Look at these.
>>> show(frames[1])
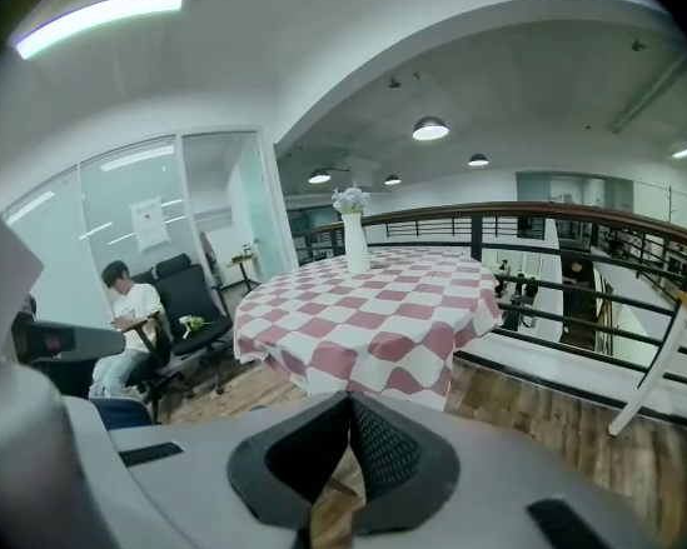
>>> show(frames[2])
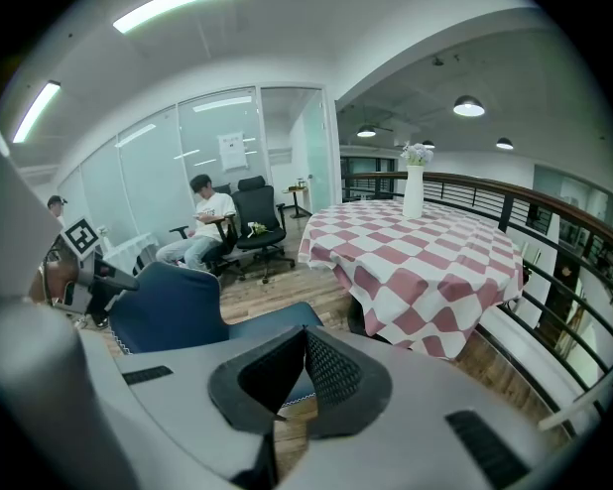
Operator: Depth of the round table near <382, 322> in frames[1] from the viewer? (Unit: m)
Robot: 0.38
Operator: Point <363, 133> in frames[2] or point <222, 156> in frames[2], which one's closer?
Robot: point <222, 156> in frames[2]
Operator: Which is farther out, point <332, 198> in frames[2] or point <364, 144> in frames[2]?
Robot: point <364, 144> in frames[2]
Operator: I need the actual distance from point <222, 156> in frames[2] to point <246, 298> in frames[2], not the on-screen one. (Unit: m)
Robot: 1.78
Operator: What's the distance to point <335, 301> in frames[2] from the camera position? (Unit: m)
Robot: 1.18
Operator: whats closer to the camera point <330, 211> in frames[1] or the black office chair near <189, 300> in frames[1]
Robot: black office chair near <189, 300> in frames[1]
